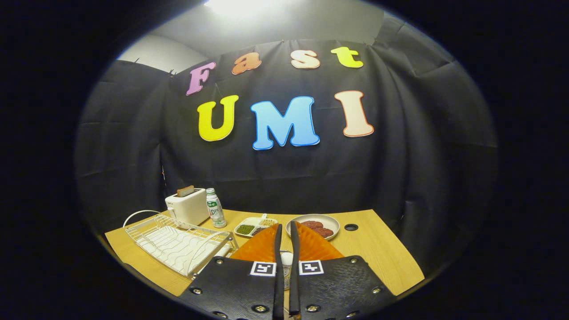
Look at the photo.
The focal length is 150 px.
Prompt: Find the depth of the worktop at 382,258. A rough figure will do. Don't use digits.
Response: twenty-six centimetres

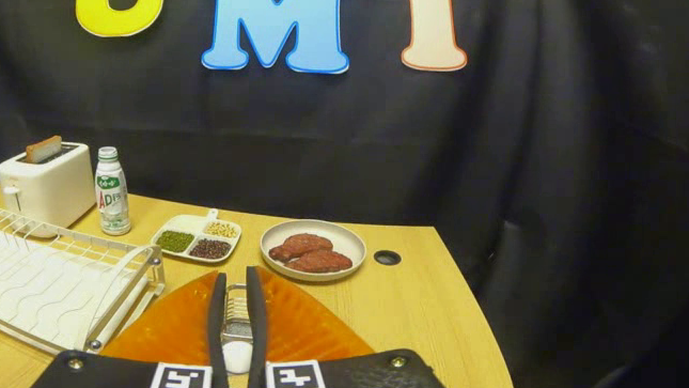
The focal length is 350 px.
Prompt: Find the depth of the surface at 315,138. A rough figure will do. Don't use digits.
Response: eighty-two centimetres

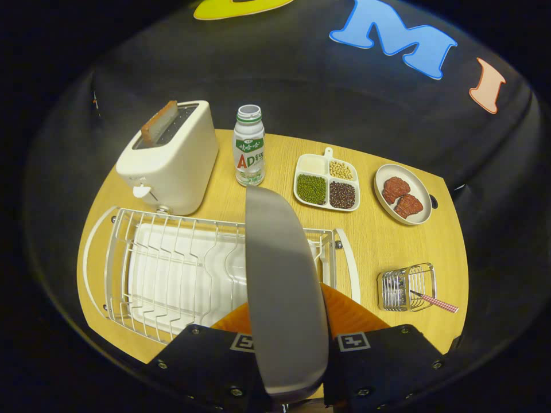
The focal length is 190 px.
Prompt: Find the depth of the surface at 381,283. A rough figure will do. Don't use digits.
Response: thirty centimetres

